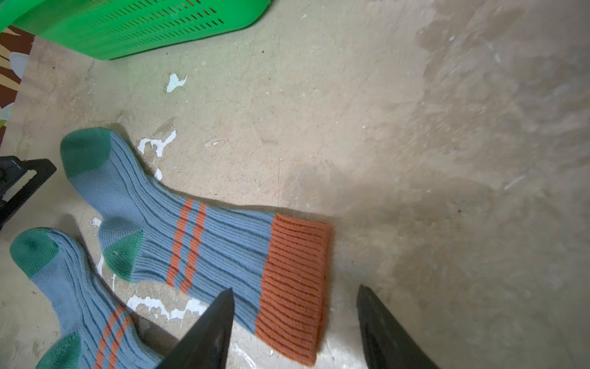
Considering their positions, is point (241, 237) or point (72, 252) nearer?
point (241, 237)

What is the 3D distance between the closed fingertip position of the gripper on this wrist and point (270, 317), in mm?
46

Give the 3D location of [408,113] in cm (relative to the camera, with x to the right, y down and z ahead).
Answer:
(6.9, -3.9, 12.3)

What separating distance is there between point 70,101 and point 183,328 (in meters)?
0.394

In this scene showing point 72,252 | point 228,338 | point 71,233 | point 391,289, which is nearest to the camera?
point 228,338

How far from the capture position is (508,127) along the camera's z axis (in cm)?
10.3

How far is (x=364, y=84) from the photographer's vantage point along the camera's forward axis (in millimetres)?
137

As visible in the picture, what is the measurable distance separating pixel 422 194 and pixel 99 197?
305mm

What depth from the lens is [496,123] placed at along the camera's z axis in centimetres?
10.6

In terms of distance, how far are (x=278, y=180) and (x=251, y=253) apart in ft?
0.171

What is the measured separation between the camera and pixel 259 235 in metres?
0.147

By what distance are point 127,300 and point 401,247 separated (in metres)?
0.247

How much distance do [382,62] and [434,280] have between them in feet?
0.408

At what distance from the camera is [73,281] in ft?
0.761

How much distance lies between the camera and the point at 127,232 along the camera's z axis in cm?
19.3

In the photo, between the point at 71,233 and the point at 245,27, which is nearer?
the point at 245,27

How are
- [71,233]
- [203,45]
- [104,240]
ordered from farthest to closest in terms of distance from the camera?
[71,233], [203,45], [104,240]

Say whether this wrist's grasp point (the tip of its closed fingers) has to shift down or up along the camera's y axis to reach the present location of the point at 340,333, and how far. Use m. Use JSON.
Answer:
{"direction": "down", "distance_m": 0.030}

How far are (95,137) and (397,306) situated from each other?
33.2 cm

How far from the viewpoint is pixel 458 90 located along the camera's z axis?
0.377 ft

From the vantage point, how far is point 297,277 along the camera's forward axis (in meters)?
0.129

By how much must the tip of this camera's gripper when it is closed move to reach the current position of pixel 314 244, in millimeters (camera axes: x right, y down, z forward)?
(12, -16, 32)

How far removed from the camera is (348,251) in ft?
0.409

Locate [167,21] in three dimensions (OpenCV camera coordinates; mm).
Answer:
(-115, -137, 188)

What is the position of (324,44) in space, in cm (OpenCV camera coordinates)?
(2.3, -9.7, 15.5)

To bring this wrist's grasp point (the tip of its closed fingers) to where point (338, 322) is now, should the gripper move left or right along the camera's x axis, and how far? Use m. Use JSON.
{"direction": "right", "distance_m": 0.026}

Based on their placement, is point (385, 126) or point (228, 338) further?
point (385, 126)
